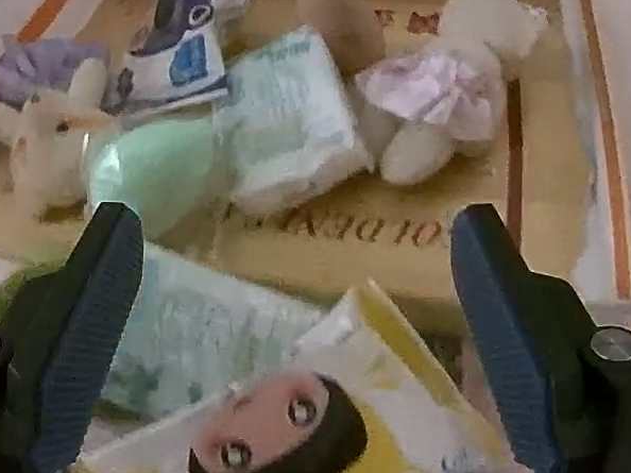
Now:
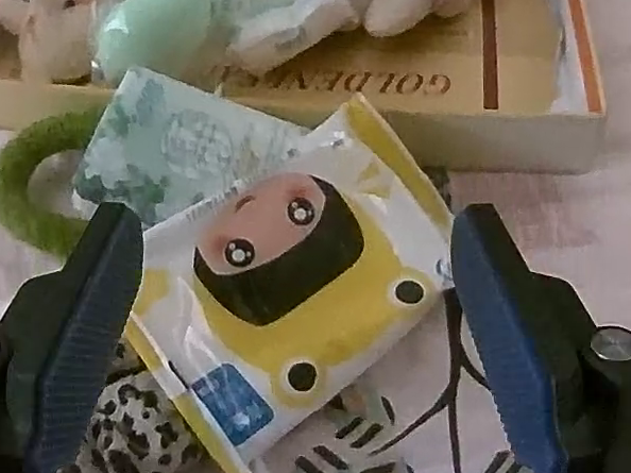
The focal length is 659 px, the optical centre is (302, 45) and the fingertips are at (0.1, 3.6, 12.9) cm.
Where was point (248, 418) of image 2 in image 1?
out of view
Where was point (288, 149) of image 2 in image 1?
[292, 343]
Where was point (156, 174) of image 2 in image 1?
[150, 364]
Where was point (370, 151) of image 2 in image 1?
[379, 340]
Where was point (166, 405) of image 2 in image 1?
out of view
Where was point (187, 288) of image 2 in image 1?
out of view
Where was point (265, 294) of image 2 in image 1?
out of view
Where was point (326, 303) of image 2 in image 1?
out of view
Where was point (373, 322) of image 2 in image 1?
out of view
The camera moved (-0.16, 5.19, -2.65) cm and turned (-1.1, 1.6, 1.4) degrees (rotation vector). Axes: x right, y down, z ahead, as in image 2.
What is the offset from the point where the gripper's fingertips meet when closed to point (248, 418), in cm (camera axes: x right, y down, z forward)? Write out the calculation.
Same point in image 1: out of view, so can't triangulate
Depth by eye ≈ 15.8 cm
Right of the camera ≈ -1.5 cm
Down from the camera ≈ 10.1 cm
Offset = (right, down, depth) - fingertips = (-1.5, 10.1, 15.8) - (0.1, 3.6, 12.9) = (-1.6, 6.5, 2.9) cm
Between the fingers? no
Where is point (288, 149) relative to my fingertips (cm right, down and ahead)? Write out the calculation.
Same point in image 1: (292, 343)
Lens distortion: too large to triangulate
Depth by eye ≈ 22.4 cm
Right of the camera = (x - centre x) * depth / focal length = (288 - 302) * 22.4 / 659 = -0.5 cm
Down from the camera = (y - centre y) * depth / focal length = (149 - 45) * 22.4 / 659 = 3.5 cm
Offset = (right, down, depth) - fingertips = (-0.5, 3.5, 22.4) - (0.1, 3.6, 12.9) = (-0.6, -0.1, 9.5) cm
Between the fingers? no
